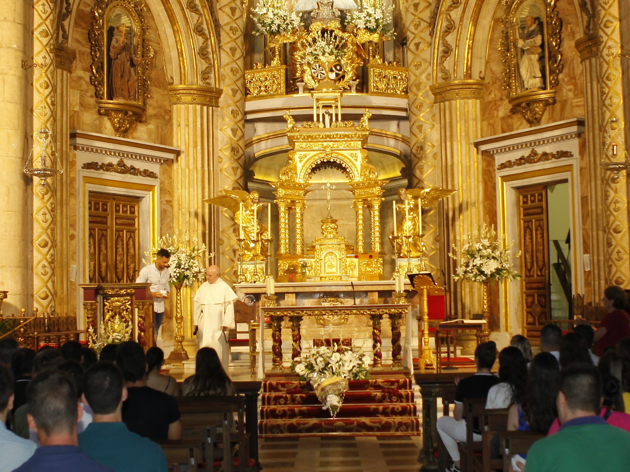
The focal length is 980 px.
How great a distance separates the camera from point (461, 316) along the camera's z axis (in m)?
17.8

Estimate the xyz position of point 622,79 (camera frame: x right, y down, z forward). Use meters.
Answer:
(4.40, -2.24, 13.98)

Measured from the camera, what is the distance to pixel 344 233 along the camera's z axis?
21.5m

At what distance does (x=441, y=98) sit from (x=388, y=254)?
399 cm

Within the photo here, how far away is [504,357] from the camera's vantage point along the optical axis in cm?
663

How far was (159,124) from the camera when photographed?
60.5 ft

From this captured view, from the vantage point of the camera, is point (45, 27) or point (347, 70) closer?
point (45, 27)

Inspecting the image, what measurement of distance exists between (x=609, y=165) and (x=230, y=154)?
8.06m

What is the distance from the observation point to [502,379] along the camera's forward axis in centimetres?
679

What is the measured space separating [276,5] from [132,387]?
15.0 meters

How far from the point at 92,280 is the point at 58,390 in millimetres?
13673

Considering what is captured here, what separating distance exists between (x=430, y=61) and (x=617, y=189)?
6.01 metres

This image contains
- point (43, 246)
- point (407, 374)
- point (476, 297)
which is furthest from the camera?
point (476, 297)

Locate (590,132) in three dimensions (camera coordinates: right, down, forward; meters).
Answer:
(4.25, -1.61, 15.09)

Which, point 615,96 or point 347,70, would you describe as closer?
point 615,96

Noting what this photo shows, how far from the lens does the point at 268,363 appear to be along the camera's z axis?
1534 cm

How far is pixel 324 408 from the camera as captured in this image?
1135 centimetres

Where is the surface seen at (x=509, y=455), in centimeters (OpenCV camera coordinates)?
(107, 120, 540)

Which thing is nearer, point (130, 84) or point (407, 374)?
point (407, 374)

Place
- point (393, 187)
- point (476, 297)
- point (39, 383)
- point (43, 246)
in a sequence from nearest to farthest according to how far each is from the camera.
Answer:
point (39, 383)
point (43, 246)
point (476, 297)
point (393, 187)

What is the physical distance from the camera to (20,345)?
12.8m

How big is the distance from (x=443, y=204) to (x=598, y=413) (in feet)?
47.5

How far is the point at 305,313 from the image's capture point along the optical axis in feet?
42.2
